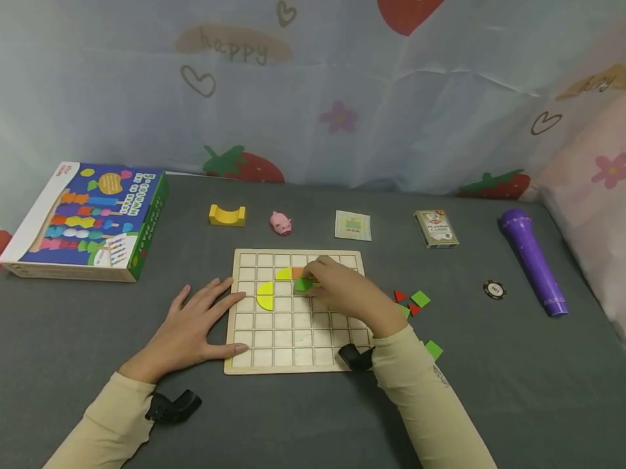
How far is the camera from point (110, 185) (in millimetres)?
562

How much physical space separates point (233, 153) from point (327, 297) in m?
0.366

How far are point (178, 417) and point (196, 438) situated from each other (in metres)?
0.037

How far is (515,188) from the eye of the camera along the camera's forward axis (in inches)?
29.47

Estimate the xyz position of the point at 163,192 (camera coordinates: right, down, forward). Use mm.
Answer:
(-274, -85, 612)

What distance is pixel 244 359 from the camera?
472 millimetres

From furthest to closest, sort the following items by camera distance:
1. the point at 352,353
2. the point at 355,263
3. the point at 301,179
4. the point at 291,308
the point at 301,179 → the point at 355,263 → the point at 291,308 → the point at 352,353

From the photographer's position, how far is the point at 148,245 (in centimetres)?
55.5

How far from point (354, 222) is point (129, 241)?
390 millimetres

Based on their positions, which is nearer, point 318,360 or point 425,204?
point 318,360

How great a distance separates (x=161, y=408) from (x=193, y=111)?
1.595 ft

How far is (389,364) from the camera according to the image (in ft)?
1.292

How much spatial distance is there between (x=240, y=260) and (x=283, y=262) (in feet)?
0.236

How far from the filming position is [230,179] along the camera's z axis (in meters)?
0.694

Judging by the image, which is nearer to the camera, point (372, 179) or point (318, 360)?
point (318, 360)

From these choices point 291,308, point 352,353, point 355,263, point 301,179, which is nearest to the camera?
point 352,353

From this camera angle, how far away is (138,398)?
0.375 metres

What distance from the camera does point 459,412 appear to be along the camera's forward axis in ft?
1.241

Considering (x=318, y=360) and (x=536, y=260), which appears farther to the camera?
(x=536, y=260)

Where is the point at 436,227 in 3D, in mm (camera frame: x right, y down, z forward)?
(239, -14, 650)

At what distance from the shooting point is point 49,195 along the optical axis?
1.741 feet

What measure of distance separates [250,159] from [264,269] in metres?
0.248

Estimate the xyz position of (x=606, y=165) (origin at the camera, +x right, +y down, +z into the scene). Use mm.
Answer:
(541, -142, 625)
